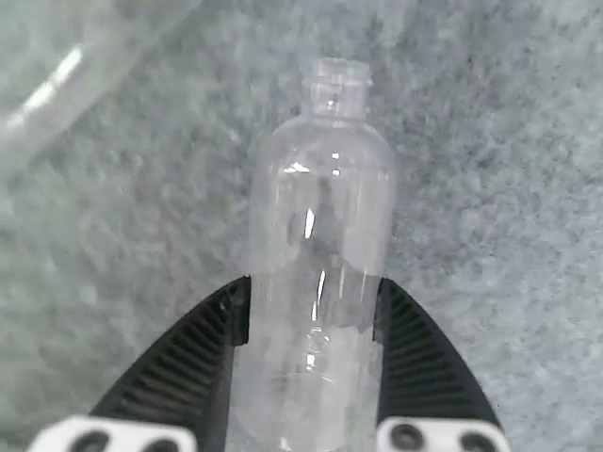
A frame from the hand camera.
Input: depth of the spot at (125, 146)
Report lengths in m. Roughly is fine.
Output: About 0.13 meters
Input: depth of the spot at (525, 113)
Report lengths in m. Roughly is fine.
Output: About 0.15 meters
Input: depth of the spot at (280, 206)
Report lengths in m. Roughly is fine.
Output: About 0.13 meters
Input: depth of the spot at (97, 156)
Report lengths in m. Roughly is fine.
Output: About 0.13 meters
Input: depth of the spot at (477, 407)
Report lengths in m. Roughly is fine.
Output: About 0.08 meters
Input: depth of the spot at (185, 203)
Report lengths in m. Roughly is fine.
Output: About 0.13 meters
